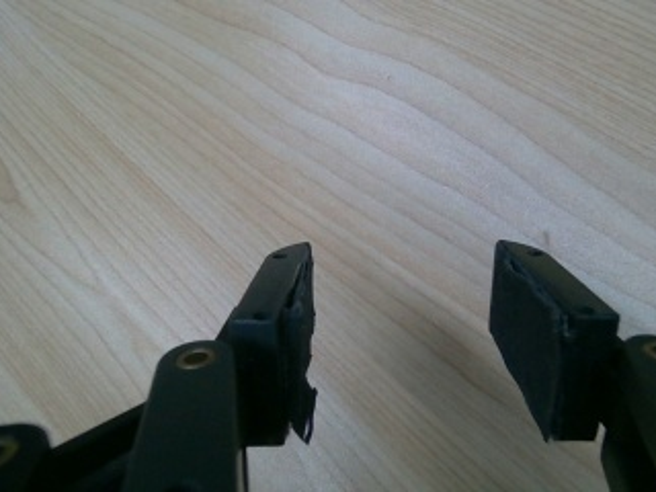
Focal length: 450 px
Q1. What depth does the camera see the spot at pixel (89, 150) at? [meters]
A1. 0.172 meters

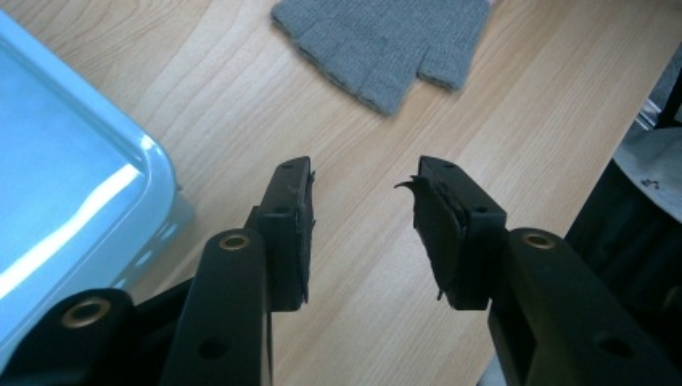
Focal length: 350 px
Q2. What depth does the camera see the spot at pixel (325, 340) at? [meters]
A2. 0.177 meters

